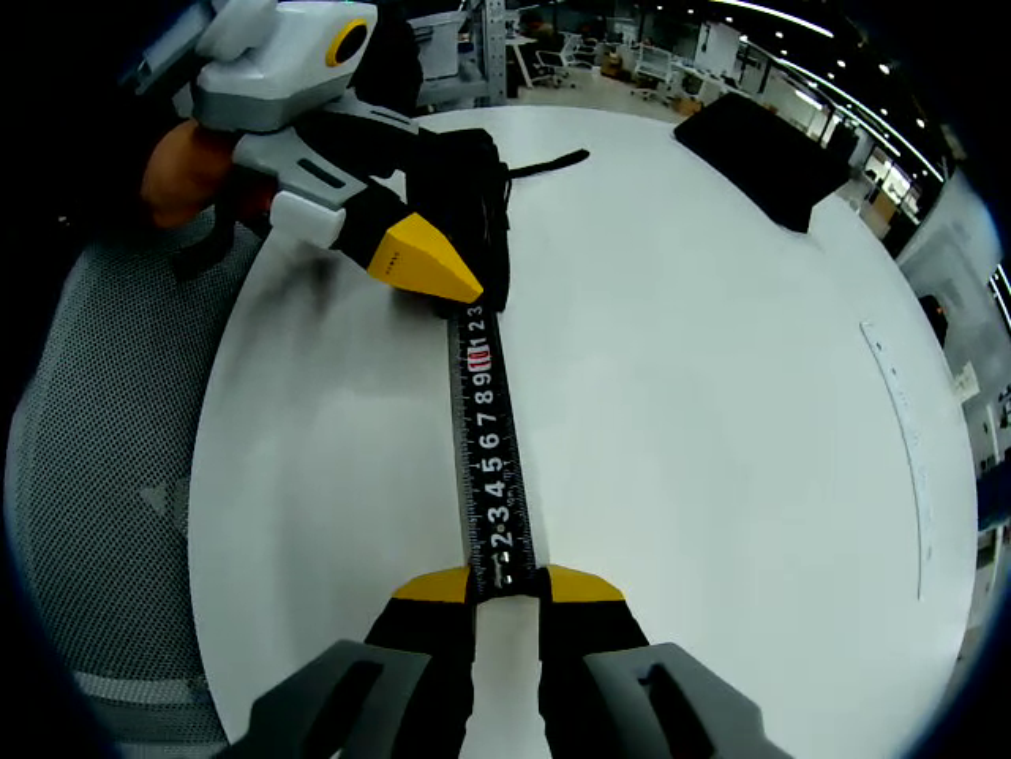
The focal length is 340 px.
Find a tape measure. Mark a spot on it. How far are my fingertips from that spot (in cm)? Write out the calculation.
Where the fingertips would meet: at (517, 553), depth ≈ 12.5 cm
Tape measure: at (493, 497), depth ≈ 11.2 cm
Ahead = object depth - fingertip depth = 11.2 - 12.5 = -1.3 cm
Right of the fingertips ≈ -0.9 cm
Down from the fingertips ≈ -2.8 cm
Distance = √(ahead² + right² + down²) = √((-1.3)² + (-0.9)² + (-2.8)²) = 3.2 cm
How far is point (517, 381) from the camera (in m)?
0.160
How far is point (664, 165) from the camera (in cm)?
25.5
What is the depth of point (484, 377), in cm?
13.4
